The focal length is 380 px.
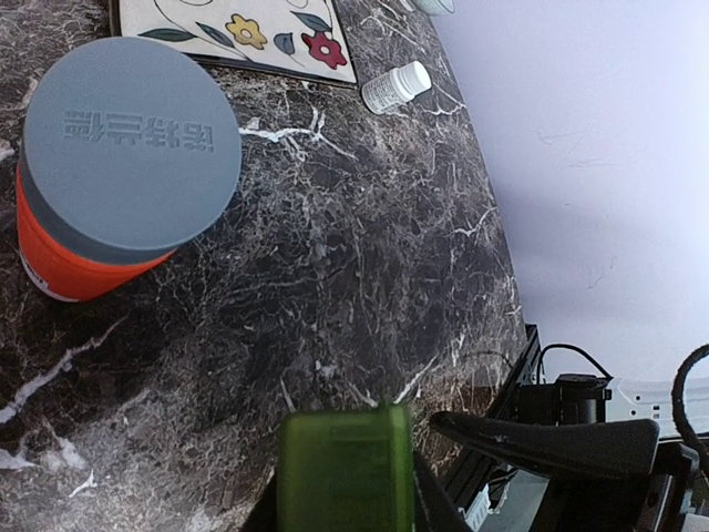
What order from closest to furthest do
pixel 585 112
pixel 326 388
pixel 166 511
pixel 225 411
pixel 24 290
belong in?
pixel 24 290 → pixel 166 511 → pixel 225 411 → pixel 326 388 → pixel 585 112

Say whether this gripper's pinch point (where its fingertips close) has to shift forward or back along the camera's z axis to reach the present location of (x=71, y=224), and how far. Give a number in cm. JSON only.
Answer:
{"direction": "back", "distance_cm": 3.7}

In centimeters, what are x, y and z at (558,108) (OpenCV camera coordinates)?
(36.3, -27.0, 53.5)

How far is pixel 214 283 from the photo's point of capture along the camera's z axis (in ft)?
0.633

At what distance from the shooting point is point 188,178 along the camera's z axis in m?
0.075

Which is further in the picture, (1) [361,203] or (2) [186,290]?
(1) [361,203]

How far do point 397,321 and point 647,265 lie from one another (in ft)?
1.651

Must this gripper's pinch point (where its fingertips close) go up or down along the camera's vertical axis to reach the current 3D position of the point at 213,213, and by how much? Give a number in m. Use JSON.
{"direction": "up", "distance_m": 0.066}

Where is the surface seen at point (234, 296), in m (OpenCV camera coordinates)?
(-0.060, 0.016, 0.200)

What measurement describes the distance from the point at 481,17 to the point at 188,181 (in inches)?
28.73

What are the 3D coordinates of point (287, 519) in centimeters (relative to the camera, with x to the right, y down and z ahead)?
(-1.0, 4.5, 5.8)

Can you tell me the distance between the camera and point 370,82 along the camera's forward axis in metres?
0.327

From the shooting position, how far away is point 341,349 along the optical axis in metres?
0.256

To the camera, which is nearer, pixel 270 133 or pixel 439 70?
pixel 270 133

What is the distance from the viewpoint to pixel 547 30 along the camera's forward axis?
50.8 cm

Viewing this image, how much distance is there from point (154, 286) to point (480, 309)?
38.3 cm

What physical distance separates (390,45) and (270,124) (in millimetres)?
261

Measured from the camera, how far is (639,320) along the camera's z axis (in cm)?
51.8

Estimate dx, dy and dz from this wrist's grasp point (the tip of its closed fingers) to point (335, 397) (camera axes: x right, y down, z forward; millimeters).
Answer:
(-9, 32, 150)

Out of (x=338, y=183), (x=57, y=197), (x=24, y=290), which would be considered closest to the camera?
(x=57, y=197)

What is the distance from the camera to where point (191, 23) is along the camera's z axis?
0.189 meters

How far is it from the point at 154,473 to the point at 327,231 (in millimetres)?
188

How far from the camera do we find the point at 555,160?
0.563 m

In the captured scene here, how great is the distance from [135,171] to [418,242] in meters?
0.311

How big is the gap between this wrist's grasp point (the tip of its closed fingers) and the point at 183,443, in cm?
11.1

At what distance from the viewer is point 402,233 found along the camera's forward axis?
1.117 ft

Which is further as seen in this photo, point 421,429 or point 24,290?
point 421,429
